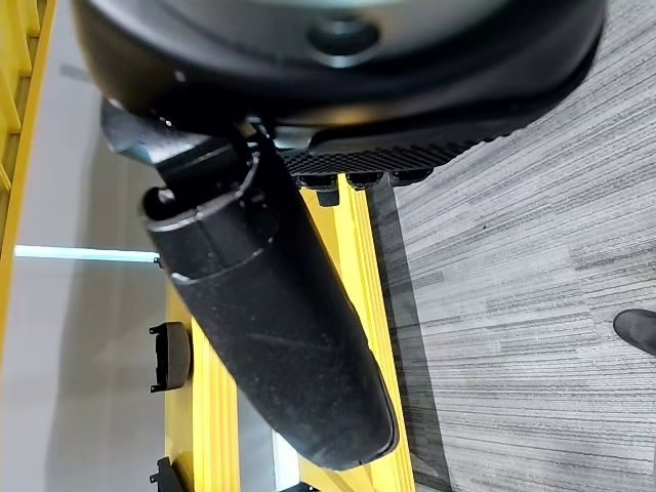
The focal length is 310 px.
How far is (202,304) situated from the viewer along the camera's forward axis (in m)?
0.06

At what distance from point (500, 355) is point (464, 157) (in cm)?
50.8

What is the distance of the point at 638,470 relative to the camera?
0.51 m

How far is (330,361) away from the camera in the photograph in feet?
0.23

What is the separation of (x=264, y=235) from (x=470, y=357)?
841mm

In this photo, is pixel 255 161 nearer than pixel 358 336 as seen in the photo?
Yes

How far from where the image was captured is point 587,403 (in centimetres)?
58.0

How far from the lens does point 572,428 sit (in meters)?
0.60

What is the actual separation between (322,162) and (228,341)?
4.8 cm

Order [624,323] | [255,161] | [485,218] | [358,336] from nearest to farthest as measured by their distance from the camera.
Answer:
[255,161], [358,336], [624,323], [485,218]

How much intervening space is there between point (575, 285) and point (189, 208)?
2.482 ft

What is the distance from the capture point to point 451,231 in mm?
835

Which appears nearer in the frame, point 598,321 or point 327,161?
point 327,161

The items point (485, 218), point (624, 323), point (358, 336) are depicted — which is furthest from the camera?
point (485, 218)

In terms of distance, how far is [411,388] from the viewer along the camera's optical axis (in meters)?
0.90

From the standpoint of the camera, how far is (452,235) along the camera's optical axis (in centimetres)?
83.1

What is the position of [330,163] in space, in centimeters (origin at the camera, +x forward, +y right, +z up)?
(8.0, 0.1, 2.4)

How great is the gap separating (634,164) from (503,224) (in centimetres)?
24.5

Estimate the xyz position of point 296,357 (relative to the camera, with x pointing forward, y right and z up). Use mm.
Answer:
(68, -7, -23)

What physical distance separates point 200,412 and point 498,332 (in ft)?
2.14

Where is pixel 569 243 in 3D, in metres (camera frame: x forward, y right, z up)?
(0.616, 0.488, 0.025)

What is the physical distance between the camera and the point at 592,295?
583 millimetres
